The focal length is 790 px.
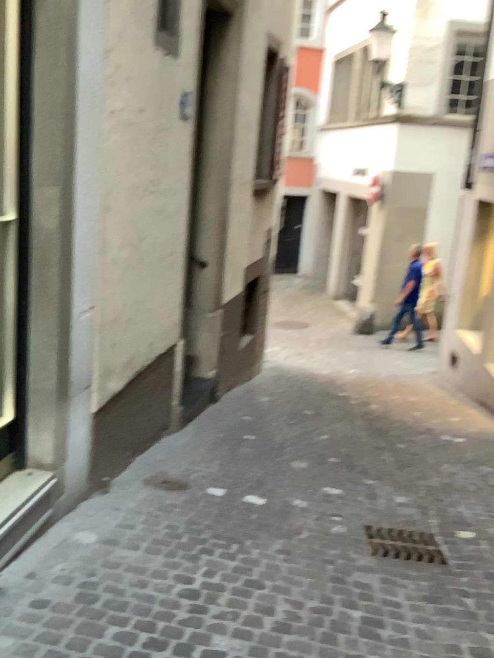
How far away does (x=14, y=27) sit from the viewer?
2810mm

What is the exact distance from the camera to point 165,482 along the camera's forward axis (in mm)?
4163

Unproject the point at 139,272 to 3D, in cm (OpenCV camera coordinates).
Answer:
(-55, -29, 401)

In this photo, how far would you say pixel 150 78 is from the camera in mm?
3763

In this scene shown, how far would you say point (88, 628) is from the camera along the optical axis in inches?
102

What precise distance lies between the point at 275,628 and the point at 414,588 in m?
0.83

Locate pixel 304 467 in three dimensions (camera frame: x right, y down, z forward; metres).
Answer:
(0.36, 0.87, 4.92)

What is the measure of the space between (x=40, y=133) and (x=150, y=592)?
6.00ft

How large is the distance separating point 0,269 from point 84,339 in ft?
1.62

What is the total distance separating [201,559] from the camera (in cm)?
330

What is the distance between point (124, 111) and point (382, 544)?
236 centimetres

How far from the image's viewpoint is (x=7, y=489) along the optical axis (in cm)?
308

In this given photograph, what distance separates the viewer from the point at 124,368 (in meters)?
4.01

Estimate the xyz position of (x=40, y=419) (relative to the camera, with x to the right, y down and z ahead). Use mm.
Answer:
(-896, 394, 3373)

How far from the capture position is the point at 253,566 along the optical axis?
10.9 ft

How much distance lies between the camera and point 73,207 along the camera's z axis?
318 cm
